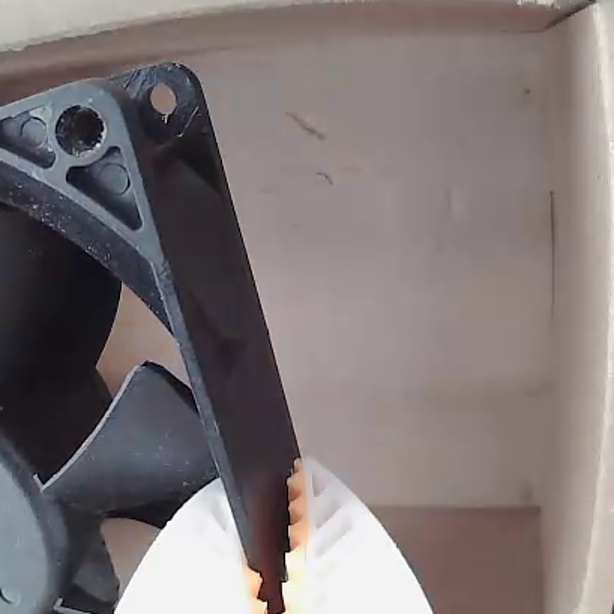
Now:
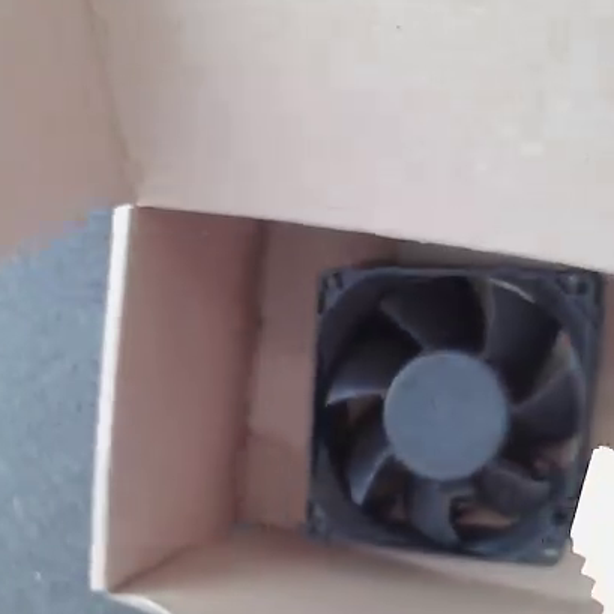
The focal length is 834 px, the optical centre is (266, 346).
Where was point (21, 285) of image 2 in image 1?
out of view
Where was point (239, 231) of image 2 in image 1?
out of view
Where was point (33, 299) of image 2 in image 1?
out of view
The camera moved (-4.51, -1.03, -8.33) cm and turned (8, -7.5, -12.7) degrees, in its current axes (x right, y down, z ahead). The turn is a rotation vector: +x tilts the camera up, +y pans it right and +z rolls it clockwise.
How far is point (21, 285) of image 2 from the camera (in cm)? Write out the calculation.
Match in image 1: out of view, so can't triangulate
Depth by eye ≈ 37.3 cm
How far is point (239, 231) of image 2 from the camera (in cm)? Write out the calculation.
Match in image 1: out of view, so can't triangulate
Depth by eye ≈ 28.7 cm
